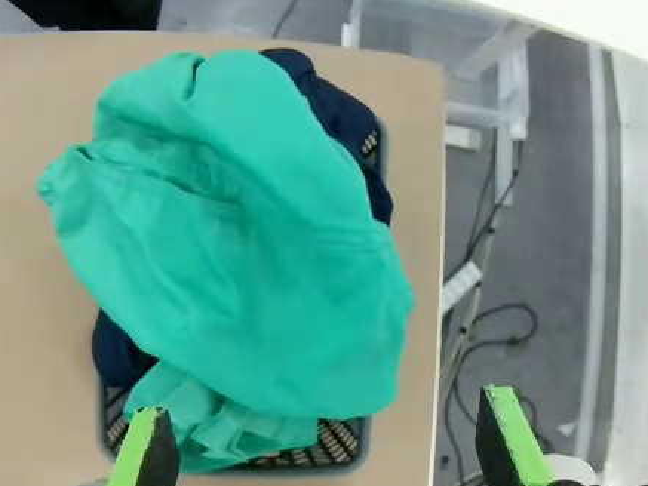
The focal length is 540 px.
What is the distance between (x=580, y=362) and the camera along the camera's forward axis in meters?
1.558

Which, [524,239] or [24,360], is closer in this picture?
[24,360]

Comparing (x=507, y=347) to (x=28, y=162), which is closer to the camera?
(x=28, y=162)

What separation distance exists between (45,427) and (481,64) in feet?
3.154

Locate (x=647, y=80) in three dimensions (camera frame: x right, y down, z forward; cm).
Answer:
(101.7, -53.3, 144.6)

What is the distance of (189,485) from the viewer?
504 millimetres

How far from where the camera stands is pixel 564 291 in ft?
5.142

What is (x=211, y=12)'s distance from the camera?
4.704 feet

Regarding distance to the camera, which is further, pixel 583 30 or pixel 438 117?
pixel 583 30

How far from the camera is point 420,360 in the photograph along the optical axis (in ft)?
1.824

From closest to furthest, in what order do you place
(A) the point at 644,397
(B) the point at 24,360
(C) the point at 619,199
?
1. (B) the point at 24,360
2. (A) the point at 644,397
3. (C) the point at 619,199

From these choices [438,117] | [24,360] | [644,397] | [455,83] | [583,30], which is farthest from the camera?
[644,397]

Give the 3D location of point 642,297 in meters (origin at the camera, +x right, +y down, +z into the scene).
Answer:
(0.955, 0.153, 1.416)

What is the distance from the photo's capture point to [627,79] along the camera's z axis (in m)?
1.543

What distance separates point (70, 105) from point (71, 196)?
0.277 m

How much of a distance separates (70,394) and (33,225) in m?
0.175

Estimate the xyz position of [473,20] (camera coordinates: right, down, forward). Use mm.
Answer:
(458, -703, 1543)

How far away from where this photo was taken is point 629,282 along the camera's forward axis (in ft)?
4.874

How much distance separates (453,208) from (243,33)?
2.563 ft

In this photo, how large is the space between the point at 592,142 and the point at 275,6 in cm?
110.9

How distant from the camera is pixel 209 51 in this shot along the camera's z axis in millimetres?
547

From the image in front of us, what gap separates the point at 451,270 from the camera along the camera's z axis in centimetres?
150.1

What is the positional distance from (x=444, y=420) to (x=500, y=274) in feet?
1.500
